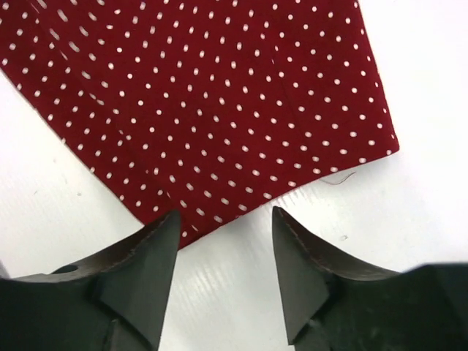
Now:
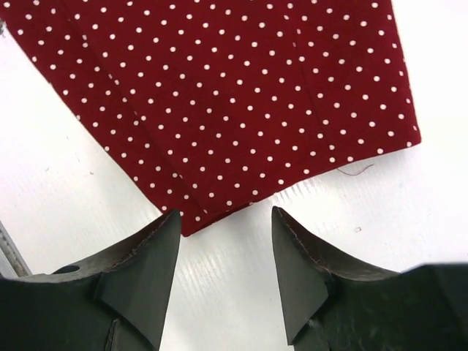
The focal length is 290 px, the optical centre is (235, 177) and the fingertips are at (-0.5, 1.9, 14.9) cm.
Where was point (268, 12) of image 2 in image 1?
[245, 34]
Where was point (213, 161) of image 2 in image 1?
[200, 179]
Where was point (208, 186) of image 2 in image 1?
[195, 203]
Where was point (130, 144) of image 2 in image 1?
[115, 164]
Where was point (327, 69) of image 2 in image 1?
[307, 82]
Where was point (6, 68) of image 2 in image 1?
out of view
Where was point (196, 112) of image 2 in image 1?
[181, 131]
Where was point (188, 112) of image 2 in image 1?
[173, 131]
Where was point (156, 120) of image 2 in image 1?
[141, 139]
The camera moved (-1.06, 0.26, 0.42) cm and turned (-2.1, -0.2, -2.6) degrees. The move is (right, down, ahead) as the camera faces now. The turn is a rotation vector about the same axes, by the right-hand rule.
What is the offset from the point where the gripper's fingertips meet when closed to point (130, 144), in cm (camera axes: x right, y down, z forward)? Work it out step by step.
Match in image 1: (115, 164)
Lens distortion: small
Without the rotation = (115, 164) rotated by (2.1, 0.2, 2.6) degrees = (117, 148)
Shift in x = 117 - 130 = -13 px
Pixels from centre = 117 - 235 = -118 px
Depth = (focal length * move right - pixels from centre * move ahead) / shift = (290 * (-1.06) - (-118) * 0.42) / (-13) = (-307.4 - (-49.56)) / (-13) = -257.84 / (-13) = 19.8 cm
Right of the camera = (x - centre x) * depth / focal length = (130 - 235) * 19.8 / 290 = -7.2 cm
Down from the camera = (y - centre y) * depth / focal length = (144 - 177) * 19.8 / 290 = -2.3 cm
From the fingertips = (right, down, depth) - fingertips = (-7.2, -2.3, 19.8) - (-0.5, 1.9, 14.9) = (-6.7, -4.2, 4.9) cm
Between the fingers? no
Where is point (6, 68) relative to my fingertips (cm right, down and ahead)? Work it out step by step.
Match in image 1: out of view, so can't triangulate
Depth by eye ≈ 20.0 cm
Right of the camera ≈ -16.0 cm
Down from the camera ≈ -7.6 cm
From the fingertips = (right, down, depth) - fingertips = (-16.0, -7.6, 20.0) - (-0.5, 1.9, 14.9) = (-15.5, -9.5, 5.1) cm
Between the fingers? no
